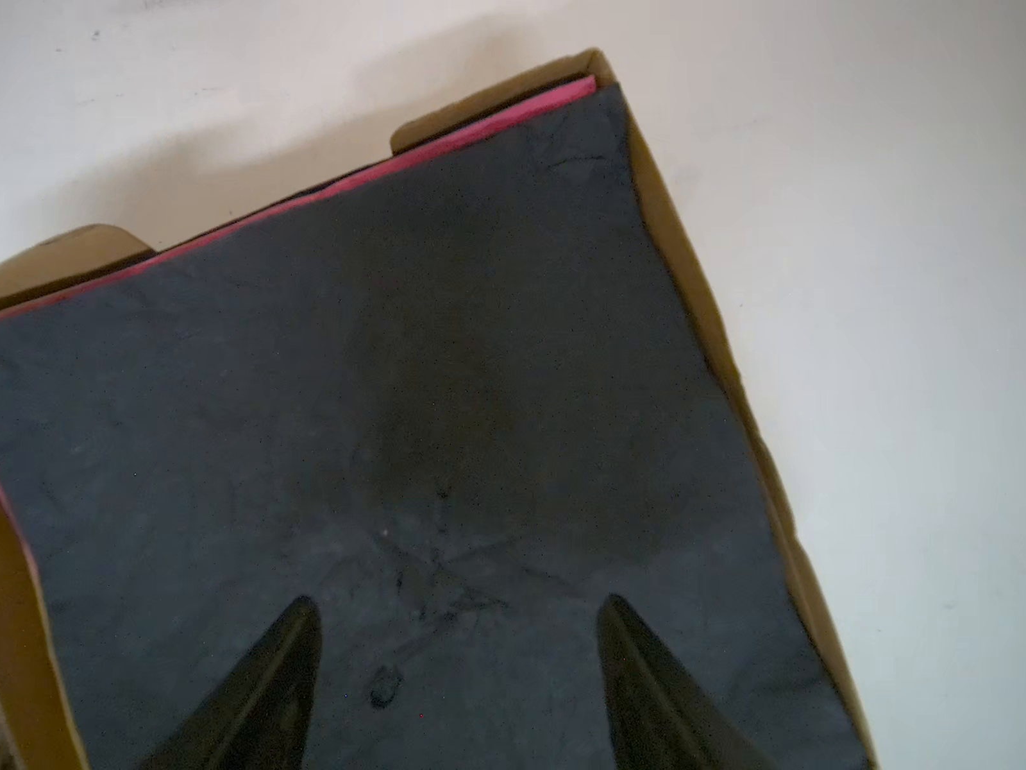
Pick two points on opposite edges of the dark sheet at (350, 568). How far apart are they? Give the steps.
True size ≈ 19.8 cm
Endpoints: (63, 675), (739, 425)
Size in pixels = √((739 - 63)² + (675 - 425)²) = 721 px
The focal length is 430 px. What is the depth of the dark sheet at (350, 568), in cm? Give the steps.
Distance = focal length × true size / size in pixels = 430 × 19.8 / 721 = 11.8 cm
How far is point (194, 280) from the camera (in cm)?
11.9
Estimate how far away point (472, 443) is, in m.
0.122
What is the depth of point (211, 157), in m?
0.173
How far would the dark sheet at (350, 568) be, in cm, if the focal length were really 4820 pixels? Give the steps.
Distance = focal length × true size / size in pixels = 4820 × 19.8 / 721 = 132.4 cm
